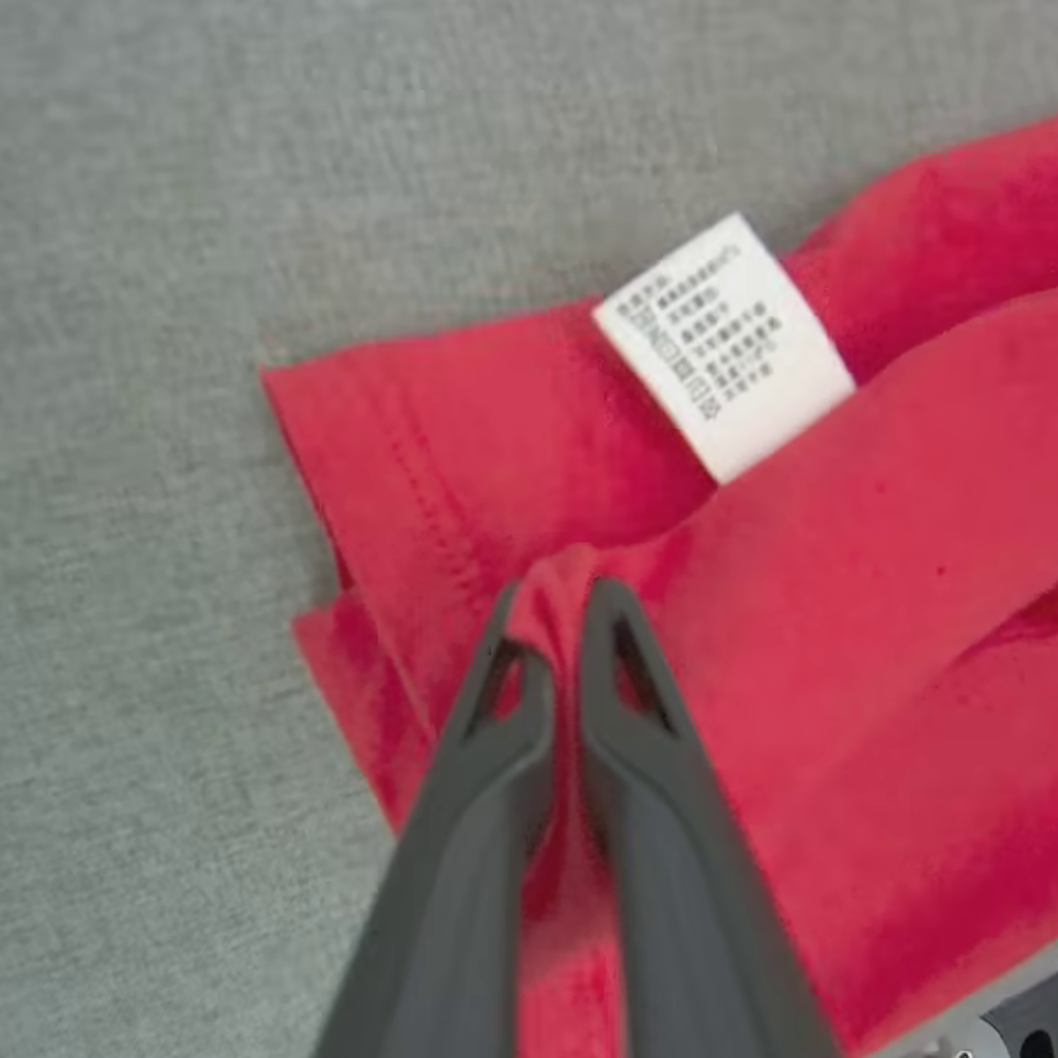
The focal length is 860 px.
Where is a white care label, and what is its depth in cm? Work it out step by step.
Location: (723, 343)
Opposite edges: (655, 400), (801, 294)
Size in the image = √((801 - 655)² + (400 - 294)²) = 180 px
True size ≈ 3.1 cm
Distance = focal length · true size / size in the image = 860 · 3.1 / 180 = 14.8 cm
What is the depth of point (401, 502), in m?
0.125
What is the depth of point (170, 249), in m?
0.129
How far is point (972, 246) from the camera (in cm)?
16.1
